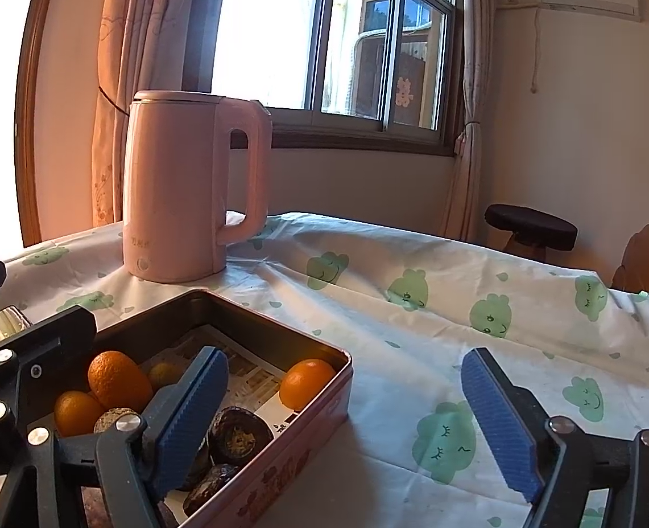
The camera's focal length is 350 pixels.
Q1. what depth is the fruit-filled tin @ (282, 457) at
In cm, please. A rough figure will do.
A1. 15cm.

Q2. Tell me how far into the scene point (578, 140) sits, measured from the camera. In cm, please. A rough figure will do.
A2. 176cm.

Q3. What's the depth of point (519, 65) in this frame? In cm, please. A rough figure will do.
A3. 191cm.

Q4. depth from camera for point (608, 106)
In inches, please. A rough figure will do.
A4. 60in.

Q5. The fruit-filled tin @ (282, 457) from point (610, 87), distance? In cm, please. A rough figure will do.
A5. 260cm.

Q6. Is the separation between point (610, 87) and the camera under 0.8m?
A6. No.

